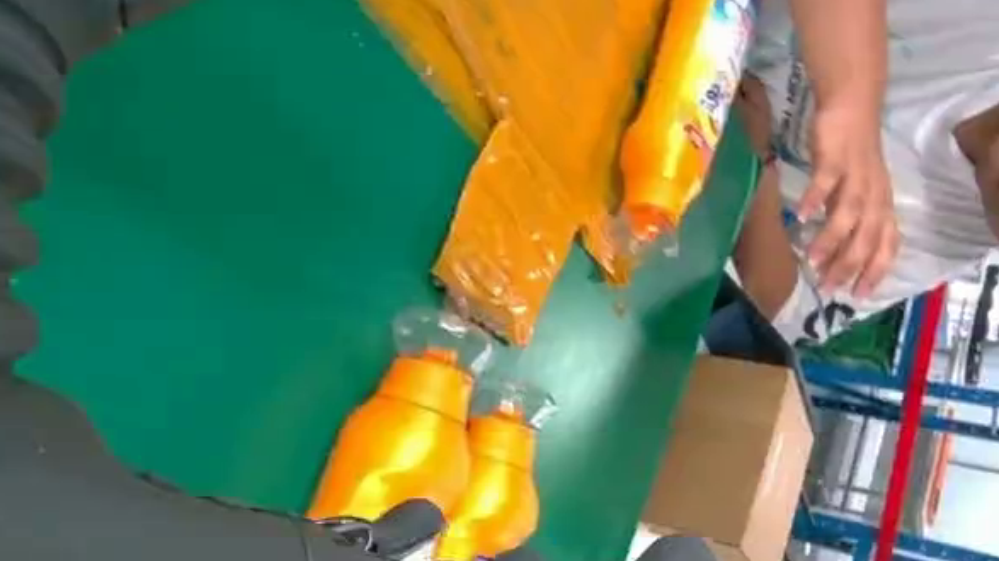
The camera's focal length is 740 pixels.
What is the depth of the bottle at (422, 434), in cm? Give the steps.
Real size ≈ 6.5 cm
Endpoints: (361, 406), (468, 455)
Apparent size = sqrt((468 - 361)^2 + (455 - 406)^2) = 118 px
Distance from the camera = focal length * real size / apparent size = 740 * 6.5 / 118 = 40.8 cm
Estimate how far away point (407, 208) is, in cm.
43.6
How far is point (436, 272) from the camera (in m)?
0.455
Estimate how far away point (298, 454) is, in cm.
39.5
